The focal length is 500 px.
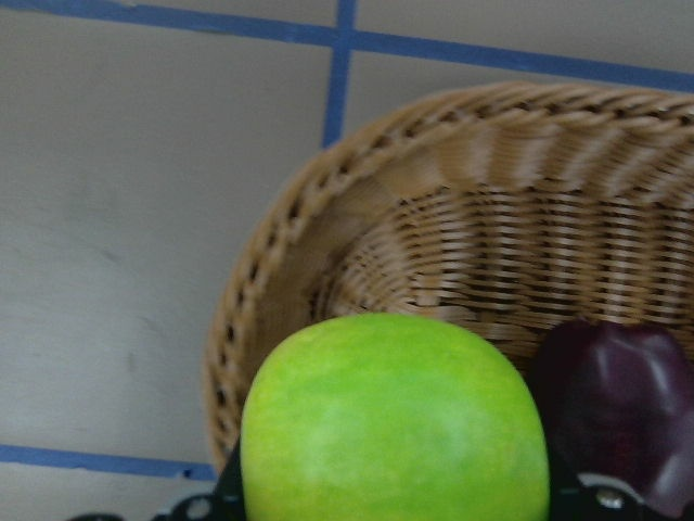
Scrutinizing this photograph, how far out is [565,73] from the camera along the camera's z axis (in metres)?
0.264

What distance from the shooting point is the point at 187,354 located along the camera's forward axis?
271mm

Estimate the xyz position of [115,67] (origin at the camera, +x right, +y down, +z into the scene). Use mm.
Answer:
(-119, -98, 256)

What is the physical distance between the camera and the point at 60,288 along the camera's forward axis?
0.266m

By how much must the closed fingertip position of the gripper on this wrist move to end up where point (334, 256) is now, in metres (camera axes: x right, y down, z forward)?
(-0.019, -0.060, 0.091)

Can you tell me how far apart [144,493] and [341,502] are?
0.644ft

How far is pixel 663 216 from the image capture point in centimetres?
26.6

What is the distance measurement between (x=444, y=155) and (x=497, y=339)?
0.346 feet

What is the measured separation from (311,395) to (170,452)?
175 millimetres

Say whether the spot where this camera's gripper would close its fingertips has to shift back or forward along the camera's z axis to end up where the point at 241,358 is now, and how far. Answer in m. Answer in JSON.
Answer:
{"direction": "forward", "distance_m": 0.041}

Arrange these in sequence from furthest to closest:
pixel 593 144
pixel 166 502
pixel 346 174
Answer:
pixel 166 502 → pixel 593 144 → pixel 346 174

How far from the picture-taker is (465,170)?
243mm

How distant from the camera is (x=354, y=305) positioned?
10.18 inches

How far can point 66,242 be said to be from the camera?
10.37 inches

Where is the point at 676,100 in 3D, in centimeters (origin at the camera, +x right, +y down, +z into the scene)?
(13.0, -6.4, 19.9)

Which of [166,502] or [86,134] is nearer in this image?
[86,134]

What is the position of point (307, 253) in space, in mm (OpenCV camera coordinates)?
(-19, -3, 226)

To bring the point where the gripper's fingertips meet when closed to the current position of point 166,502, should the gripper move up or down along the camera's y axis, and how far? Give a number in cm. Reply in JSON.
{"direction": "down", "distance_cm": 7.6}

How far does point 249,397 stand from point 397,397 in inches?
1.91

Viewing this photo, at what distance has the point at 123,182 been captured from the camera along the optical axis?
26.1 cm

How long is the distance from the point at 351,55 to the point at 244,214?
0.099 metres

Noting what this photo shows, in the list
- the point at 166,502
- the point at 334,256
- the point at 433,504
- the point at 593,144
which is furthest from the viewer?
the point at 166,502

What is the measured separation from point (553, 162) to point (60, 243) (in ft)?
0.825

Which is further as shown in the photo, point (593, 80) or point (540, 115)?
point (593, 80)

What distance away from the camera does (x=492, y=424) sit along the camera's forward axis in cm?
13.6

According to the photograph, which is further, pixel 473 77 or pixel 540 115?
pixel 473 77

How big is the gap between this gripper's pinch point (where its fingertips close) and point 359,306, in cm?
10.5
